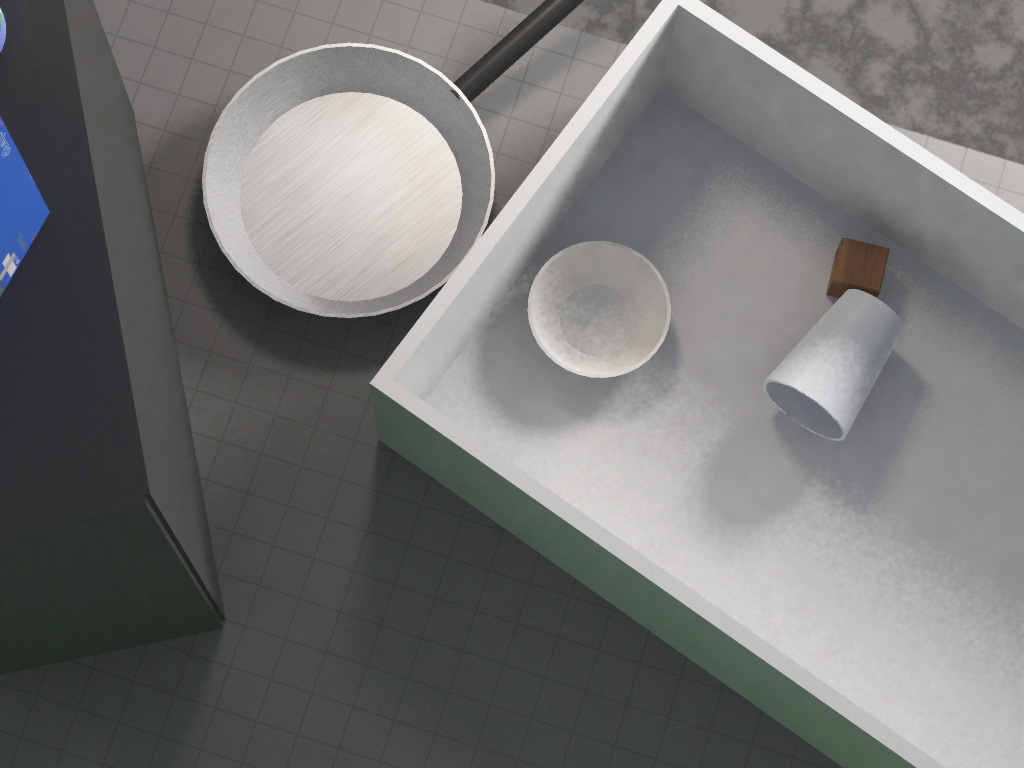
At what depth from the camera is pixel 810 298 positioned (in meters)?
1.91

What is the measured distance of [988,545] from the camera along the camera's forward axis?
1852 mm

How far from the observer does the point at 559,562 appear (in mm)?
1827

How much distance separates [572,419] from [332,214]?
0.871 feet

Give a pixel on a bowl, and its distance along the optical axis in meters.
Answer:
[599,309], 1.894 meters

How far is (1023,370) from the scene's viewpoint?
74.47 inches

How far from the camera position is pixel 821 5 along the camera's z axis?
9.037ft

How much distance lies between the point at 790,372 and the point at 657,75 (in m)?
0.28

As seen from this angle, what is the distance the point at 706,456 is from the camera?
186.7 centimetres

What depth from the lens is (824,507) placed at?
6.094 ft

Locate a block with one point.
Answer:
(857, 268)

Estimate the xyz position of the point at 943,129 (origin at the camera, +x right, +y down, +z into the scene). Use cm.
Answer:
(51.0, -30.1, 271.5)

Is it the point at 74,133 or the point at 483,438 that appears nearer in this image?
the point at 74,133

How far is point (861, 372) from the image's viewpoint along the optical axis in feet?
5.97

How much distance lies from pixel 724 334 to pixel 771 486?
0.437 ft

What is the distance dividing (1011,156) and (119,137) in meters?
1.33

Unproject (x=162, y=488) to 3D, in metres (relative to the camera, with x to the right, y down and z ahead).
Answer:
(-0.226, 0.067, 1.481)

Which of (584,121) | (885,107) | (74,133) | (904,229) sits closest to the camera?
(74,133)

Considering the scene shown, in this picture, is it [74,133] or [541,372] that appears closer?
[74,133]
